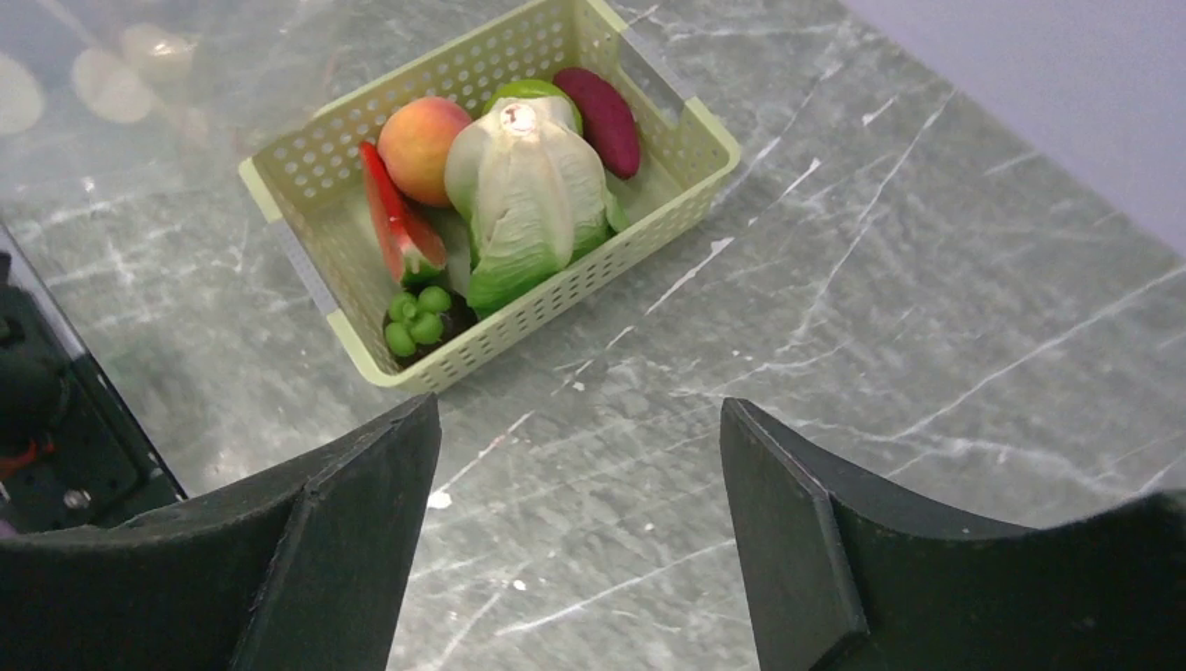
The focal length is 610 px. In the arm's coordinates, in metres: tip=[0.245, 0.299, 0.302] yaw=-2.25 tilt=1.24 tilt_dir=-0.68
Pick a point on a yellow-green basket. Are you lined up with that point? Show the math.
Yellow-green basket: pixel (557, 34)
Where the gripper would land if lowered straight down: (594, 512)
Offset right in the picture ≈ -0.033 m
Offset up in the picture ≈ 0.377 m
Picture right, in the arm's axes = (cos(yaw), sin(yaw)) = (cos(-2.25), sin(-2.25)) = (-0.628, -0.778)
Picture up, in the arm's axes = (-sin(yaw), cos(yaw)) = (0.778, -0.628)
Move = offset right × picture right + offset up × picture up = -0.033 × (-0.628, -0.778) + 0.377 × (0.778, -0.628) = (0.314, -0.211) m
New position = tip + move = (0.245, 0.299) + (0.314, -0.211) = (0.559, 0.088) m
Length of the move = √(0.314² + (-0.211)²) = 0.378 m
Lined up (within 0.02 m)? 0.378 ≥ 0.02, so no
